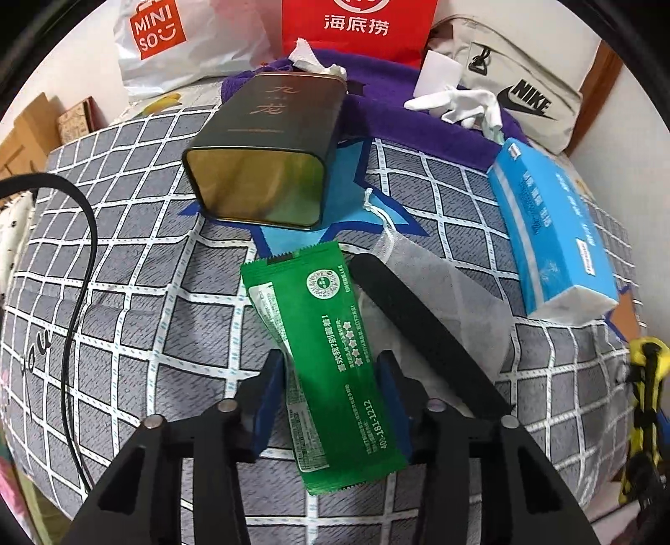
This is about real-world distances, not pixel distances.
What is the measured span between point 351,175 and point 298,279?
10.5 cm

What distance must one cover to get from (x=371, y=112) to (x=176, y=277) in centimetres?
19.9

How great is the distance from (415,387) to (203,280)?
0.123 m

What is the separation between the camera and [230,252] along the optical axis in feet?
0.480

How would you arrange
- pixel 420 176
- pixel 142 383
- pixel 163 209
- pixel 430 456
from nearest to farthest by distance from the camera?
pixel 430 456
pixel 142 383
pixel 163 209
pixel 420 176

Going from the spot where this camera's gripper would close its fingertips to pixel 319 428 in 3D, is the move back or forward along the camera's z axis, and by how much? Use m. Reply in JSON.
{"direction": "back", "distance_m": 0.023}

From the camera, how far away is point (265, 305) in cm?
12.2

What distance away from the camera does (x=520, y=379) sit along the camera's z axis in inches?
5.06

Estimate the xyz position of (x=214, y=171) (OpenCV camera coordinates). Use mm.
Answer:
(-62, -65, 117)

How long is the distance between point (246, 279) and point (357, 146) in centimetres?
15.3

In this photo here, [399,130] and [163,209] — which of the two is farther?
[399,130]

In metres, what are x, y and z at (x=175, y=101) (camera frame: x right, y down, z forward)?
(-0.214, -0.262, 0.232)

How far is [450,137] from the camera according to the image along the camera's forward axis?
18.5cm

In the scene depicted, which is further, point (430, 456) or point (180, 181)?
point (180, 181)

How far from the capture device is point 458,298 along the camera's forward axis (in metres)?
0.145

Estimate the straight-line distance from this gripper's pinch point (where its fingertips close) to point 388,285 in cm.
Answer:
5.0

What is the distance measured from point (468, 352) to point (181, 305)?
165mm

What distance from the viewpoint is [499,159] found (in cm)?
18.2

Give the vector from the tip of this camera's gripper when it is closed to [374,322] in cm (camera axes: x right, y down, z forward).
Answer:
(2.3, -1.9, 0.3)

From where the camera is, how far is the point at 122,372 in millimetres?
107

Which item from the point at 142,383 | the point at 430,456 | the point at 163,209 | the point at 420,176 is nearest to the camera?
the point at 430,456

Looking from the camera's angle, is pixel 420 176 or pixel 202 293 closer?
pixel 202 293

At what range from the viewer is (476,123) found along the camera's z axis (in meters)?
0.232

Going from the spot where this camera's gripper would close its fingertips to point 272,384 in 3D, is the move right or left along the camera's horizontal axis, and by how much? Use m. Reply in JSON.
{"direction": "left", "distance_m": 0.022}

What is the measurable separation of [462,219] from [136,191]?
0.269 m

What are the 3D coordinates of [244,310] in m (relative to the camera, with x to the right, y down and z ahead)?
(-0.045, 0.010, 0.130)

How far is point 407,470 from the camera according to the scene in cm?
10.6
